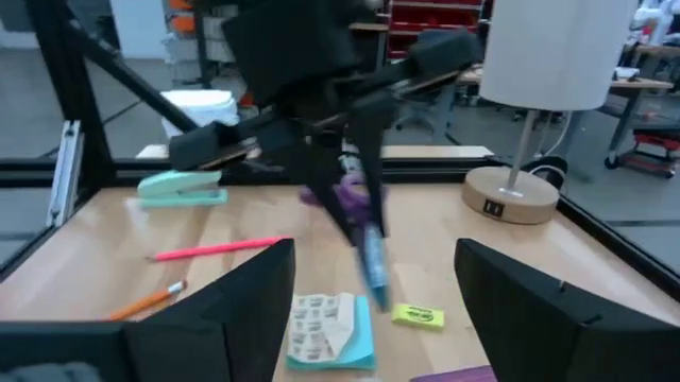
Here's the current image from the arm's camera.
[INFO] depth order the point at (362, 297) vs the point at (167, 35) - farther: the point at (167, 35)
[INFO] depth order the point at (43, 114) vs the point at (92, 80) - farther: the point at (43, 114)
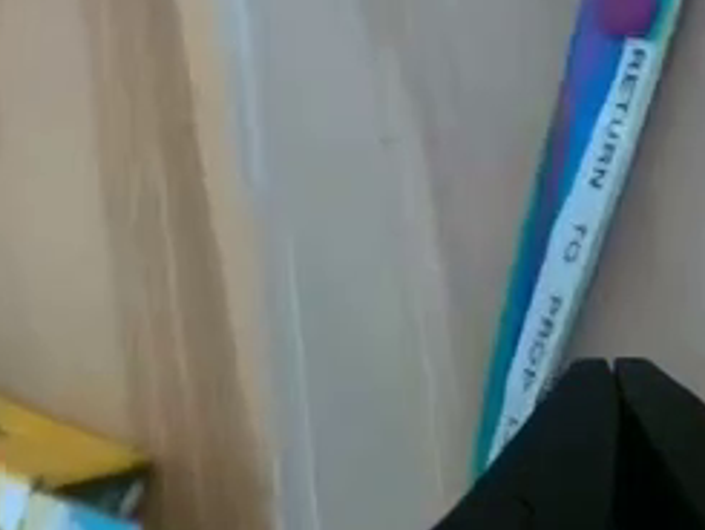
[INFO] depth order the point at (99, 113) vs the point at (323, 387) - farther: the point at (99, 113)
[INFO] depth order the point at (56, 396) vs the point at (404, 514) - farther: the point at (56, 396)
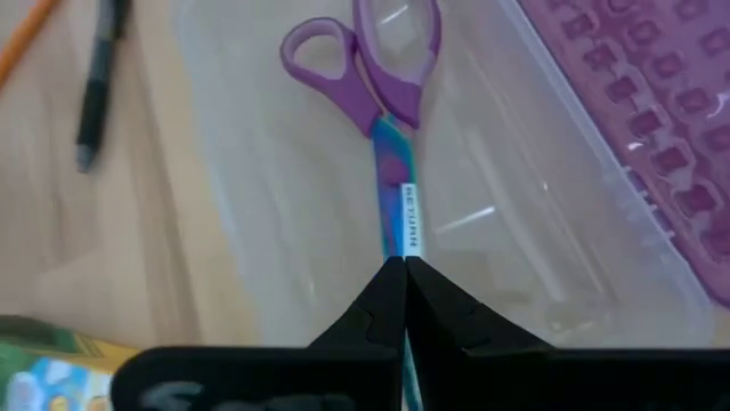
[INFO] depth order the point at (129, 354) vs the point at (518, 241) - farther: the point at (129, 354)
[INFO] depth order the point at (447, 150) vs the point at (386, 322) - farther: the point at (447, 150)
